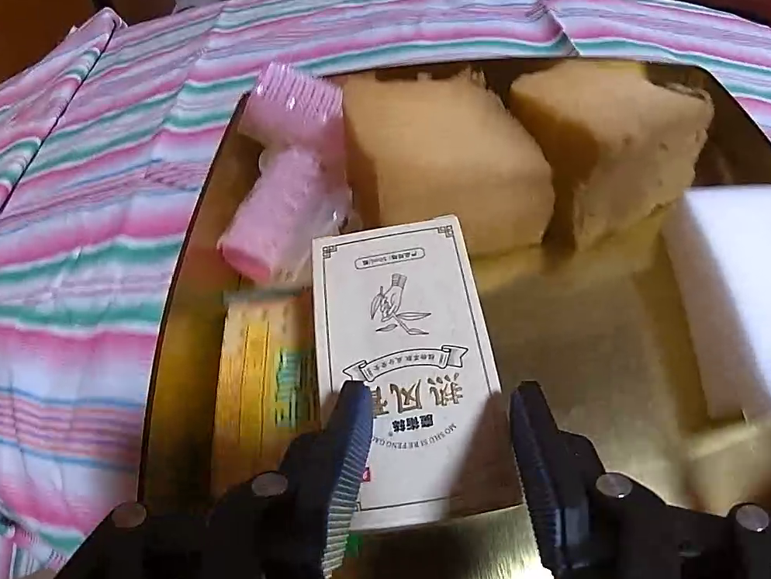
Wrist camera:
If we keep only the pixel columns to the left of the white printed packet seen at column 400, row 322's center, is the white foam block seen at column 770, row 333's center kept?

No.

If the white printed packet seen at column 400, row 322 got shoved toward the white foam block seen at column 770, row 333, would it move to the right from the camera's view?

Yes.

